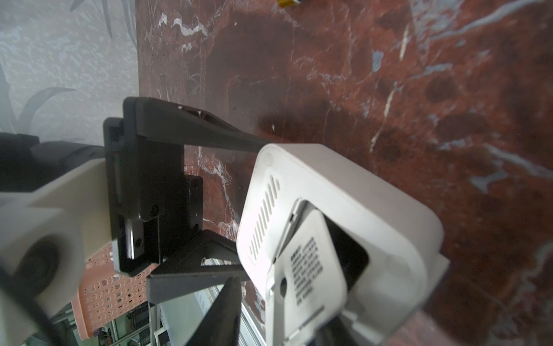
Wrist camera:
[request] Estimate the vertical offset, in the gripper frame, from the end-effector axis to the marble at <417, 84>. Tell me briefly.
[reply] The gripper should go 8.3 centimeters up.
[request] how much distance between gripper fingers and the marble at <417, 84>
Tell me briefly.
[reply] Roughly 10.7 centimeters.
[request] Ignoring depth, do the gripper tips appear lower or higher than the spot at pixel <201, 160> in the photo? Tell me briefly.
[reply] The gripper tips are lower in the photo.
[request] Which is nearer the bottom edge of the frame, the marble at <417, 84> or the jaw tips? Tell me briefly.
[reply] The jaw tips are nearer the bottom of the frame than the marble at <417, 84>.
